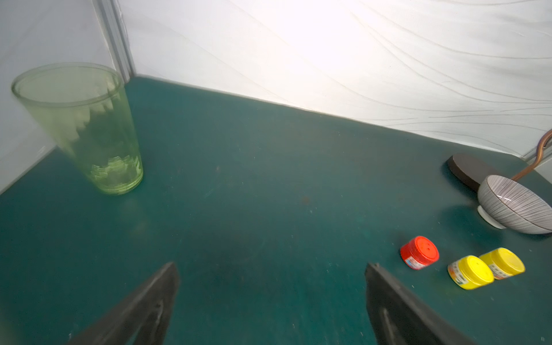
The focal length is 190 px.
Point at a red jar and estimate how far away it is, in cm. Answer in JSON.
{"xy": [419, 253], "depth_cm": 25.8}
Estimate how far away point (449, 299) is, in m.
0.258
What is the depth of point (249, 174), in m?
0.333
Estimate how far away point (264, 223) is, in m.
0.278
